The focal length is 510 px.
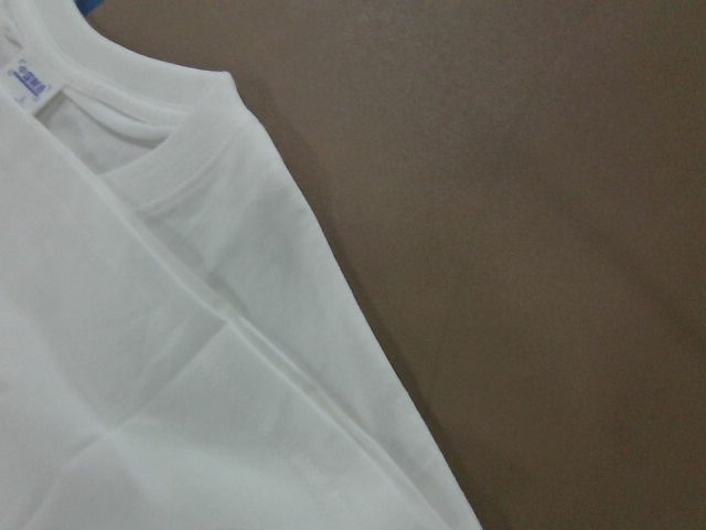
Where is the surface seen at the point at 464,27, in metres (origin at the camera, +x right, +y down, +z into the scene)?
(0.042, -0.090, 0.194)

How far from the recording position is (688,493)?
0.513 ft

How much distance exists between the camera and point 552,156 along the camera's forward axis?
0.590 feet

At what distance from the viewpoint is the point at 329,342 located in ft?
0.611

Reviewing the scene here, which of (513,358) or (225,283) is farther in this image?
(225,283)

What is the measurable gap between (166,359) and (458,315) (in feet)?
0.371

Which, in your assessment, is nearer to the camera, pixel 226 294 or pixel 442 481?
pixel 442 481

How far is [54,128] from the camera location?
22.8cm

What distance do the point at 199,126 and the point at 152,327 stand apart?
3.27 inches

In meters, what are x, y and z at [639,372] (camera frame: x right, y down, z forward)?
(0.092, 0.035, 0.164)

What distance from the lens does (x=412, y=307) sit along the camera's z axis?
0.183 m

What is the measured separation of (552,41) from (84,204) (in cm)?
19.6

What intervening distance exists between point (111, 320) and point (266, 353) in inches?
2.67

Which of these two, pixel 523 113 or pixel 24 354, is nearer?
pixel 523 113

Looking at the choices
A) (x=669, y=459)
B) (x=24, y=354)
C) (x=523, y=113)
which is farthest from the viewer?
(x=24, y=354)

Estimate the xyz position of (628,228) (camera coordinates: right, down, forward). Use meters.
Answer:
(0.092, -0.012, 0.171)

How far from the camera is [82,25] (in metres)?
0.233

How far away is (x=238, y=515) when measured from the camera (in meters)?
0.177

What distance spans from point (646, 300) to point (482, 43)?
10.9 cm

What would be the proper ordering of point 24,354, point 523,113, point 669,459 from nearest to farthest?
1. point 669,459
2. point 523,113
3. point 24,354

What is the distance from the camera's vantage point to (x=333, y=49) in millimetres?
205

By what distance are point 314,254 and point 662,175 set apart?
0.123 metres

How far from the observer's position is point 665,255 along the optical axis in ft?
0.549
